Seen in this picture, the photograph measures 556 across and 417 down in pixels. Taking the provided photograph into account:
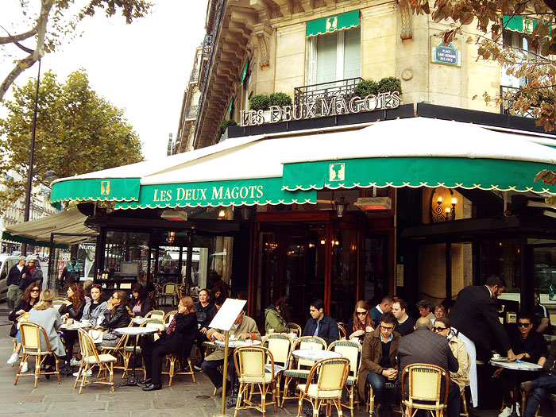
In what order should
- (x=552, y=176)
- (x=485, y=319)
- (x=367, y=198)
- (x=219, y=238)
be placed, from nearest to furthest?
(x=552, y=176), (x=485, y=319), (x=367, y=198), (x=219, y=238)

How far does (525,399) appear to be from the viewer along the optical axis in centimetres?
615

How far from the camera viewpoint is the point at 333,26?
1125 cm

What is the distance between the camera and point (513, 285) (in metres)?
7.83

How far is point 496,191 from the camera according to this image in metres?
8.41

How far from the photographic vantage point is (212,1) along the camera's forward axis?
21.6 meters

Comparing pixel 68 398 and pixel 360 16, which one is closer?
pixel 68 398

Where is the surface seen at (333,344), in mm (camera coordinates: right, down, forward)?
(787, 1908, 6871)

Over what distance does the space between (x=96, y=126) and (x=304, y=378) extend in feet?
74.7

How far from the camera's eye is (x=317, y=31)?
11.5 meters

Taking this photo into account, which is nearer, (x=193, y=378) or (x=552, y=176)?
(x=552, y=176)

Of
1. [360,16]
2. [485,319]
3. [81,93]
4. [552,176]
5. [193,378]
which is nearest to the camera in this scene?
[552,176]

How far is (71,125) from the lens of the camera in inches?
1009

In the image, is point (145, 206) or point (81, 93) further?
point (81, 93)

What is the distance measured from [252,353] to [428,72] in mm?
7089

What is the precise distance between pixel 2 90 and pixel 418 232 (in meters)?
8.58

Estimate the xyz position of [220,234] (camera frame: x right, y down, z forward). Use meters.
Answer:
(-1.48, 0.67, 12.55)

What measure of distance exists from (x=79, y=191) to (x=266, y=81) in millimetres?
5689

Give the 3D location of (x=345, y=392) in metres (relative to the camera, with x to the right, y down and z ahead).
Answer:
(1.03, 2.81, 7.47)

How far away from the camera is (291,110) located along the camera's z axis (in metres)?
11.1

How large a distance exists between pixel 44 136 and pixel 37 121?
1093 mm

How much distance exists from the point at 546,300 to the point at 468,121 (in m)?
3.76

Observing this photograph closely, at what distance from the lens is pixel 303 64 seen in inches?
458
